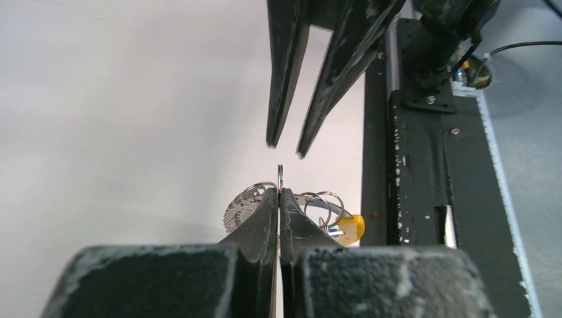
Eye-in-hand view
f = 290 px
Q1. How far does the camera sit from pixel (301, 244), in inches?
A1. It's 3.1 inches away.

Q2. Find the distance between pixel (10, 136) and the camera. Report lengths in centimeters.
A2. Roughly 34.6 centimeters from the viewpoint.

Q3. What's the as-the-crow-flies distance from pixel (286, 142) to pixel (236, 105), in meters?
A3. They're about 0.089 meters apart.

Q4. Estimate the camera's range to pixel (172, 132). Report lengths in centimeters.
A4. Pixel (172, 132) sits about 35.6 centimeters away.

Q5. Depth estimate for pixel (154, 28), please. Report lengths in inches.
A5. Roughly 18.1 inches.

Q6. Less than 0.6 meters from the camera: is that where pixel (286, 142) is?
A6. Yes

